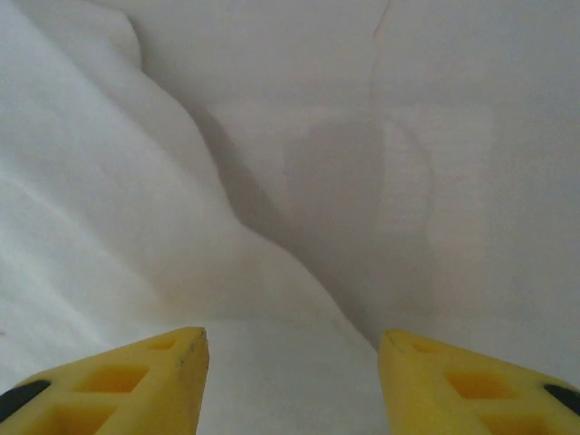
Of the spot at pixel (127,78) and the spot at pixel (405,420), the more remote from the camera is the spot at pixel (127,78).
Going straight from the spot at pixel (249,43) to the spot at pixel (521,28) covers 71 millimetres.
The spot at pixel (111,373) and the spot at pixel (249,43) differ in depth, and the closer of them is the spot at pixel (111,373).
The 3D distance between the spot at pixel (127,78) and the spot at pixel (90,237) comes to 50 millimetres.
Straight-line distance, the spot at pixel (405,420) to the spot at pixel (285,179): 66 millimetres.
